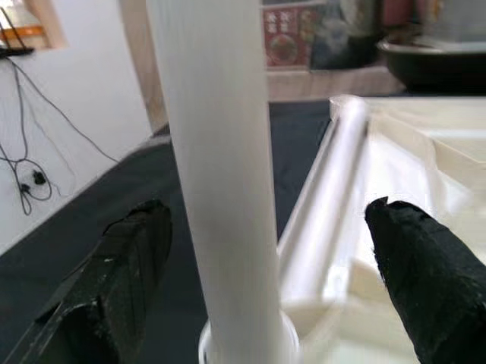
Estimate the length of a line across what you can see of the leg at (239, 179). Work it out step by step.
Actual span ≈ 3.0 cm
Endpoints: (181, 185), (272, 176)
Span in pixels = sqrt((272 - 181)^2 + (185 - 176)^2) = 91 px
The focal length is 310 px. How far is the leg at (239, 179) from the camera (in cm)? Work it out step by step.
Distance from the camera = focal length * actual span / span in pixels = 310 * 3.0 / 91 = 10.2 cm
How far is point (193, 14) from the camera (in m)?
0.08
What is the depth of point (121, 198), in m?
0.35
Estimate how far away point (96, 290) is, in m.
0.06
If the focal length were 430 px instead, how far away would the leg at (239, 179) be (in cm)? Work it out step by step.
Distance from the camera = focal length * actual span / span in pixels = 430 * 3.0 / 91 = 14.2 cm
